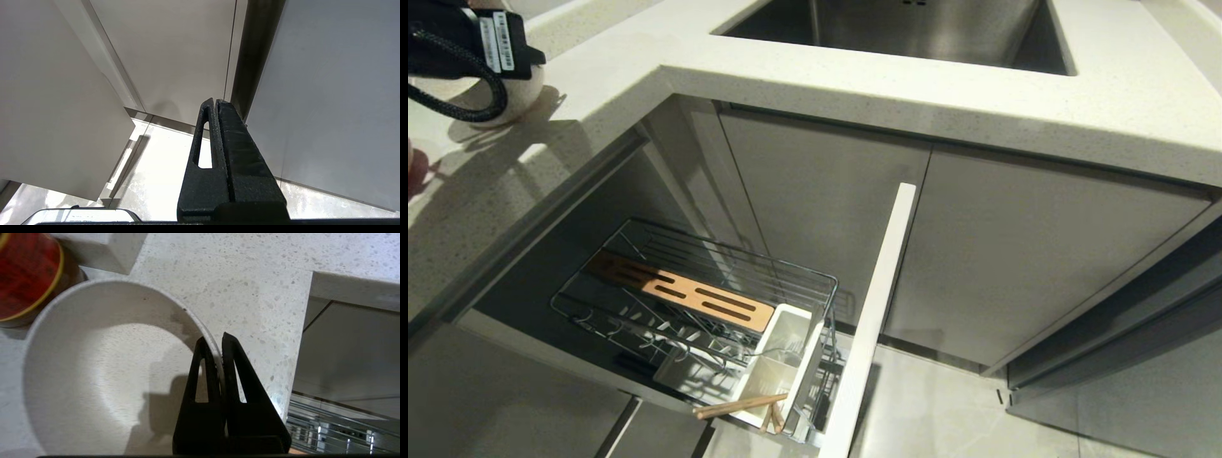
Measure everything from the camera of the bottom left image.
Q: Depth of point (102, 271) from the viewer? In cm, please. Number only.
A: 22.9
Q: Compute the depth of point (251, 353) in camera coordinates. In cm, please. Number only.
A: 17.7
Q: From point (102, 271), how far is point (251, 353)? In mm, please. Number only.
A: 187
